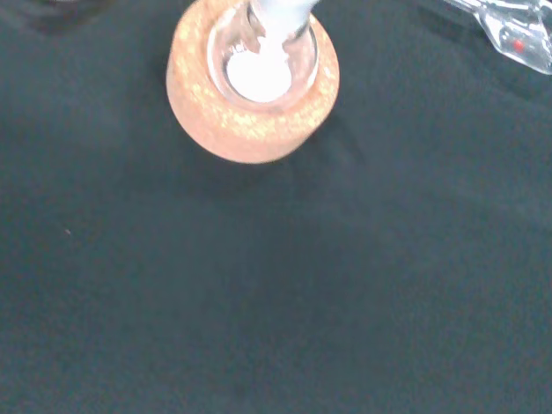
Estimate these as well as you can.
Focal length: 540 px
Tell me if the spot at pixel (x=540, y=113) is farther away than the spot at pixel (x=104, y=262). yes
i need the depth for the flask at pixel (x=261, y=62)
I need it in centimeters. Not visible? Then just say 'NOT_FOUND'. 23.9 centimeters
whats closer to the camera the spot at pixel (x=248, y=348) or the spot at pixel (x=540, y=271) the spot at pixel (x=248, y=348)
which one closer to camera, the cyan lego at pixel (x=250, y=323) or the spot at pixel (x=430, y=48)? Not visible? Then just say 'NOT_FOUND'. NOT_FOUND
